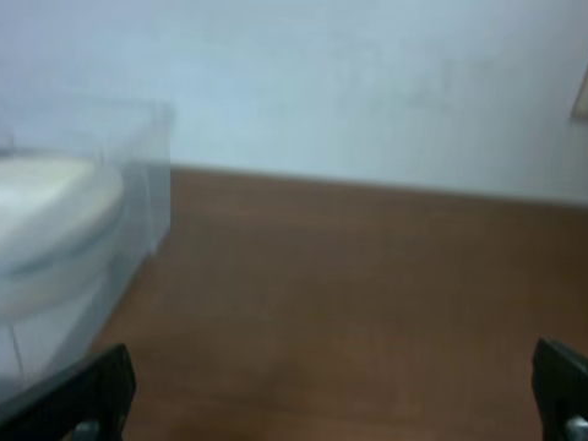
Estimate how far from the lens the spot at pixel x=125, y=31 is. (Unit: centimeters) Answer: 56
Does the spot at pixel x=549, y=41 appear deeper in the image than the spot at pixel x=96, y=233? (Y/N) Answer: Y
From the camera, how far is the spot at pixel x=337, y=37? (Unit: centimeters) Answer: 52
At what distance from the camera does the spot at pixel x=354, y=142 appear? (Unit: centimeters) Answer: 59
